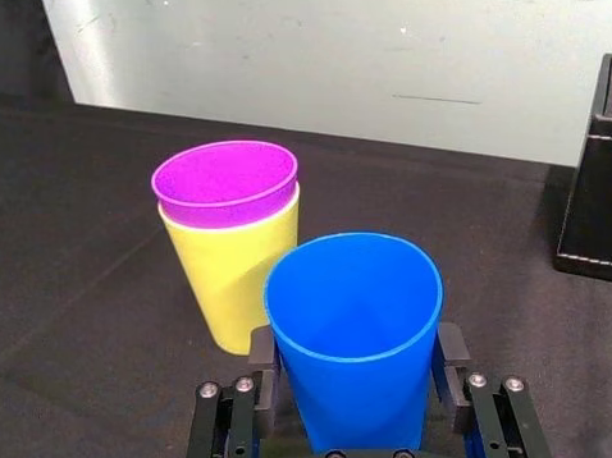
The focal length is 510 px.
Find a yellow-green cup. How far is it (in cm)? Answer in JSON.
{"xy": [229, 262], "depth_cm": 21.0}
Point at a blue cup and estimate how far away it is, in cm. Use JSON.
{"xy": [354, 298], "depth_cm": 20.5}
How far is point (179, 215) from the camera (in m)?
0.20
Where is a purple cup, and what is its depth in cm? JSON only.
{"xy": [229, 183], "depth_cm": 24.8}
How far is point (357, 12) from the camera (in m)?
0.68
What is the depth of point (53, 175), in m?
0.45
